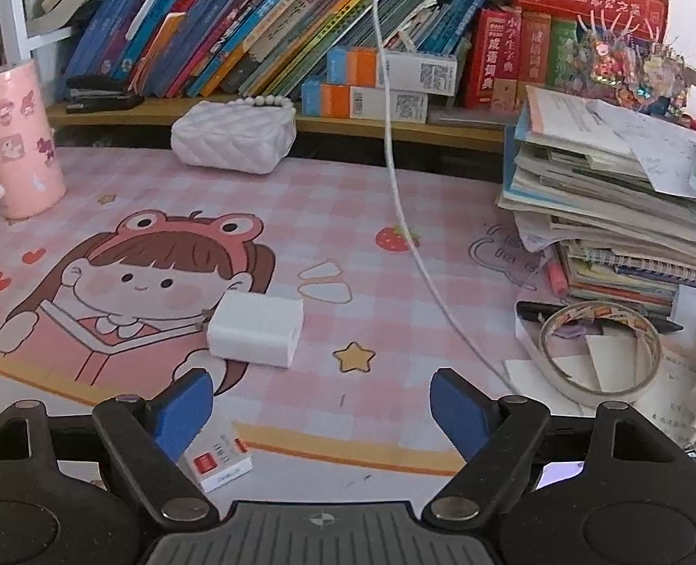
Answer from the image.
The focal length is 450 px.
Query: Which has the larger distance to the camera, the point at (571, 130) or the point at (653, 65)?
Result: The point at (653, 65) is further away.
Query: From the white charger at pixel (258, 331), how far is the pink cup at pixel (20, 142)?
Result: 33.2 centimetres or so.
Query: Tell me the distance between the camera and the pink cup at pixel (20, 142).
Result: Around 35.4 centimetres.
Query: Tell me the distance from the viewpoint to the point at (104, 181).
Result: 46.1 centimetres or so.
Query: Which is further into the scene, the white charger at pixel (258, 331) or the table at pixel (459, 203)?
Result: It's the table.
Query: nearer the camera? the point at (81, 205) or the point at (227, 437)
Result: Looks like the point at (227, 437).
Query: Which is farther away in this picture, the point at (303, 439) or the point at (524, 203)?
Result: The point at (524, 203) is farther.
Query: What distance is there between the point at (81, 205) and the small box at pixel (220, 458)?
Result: About 34.8 centimetres.
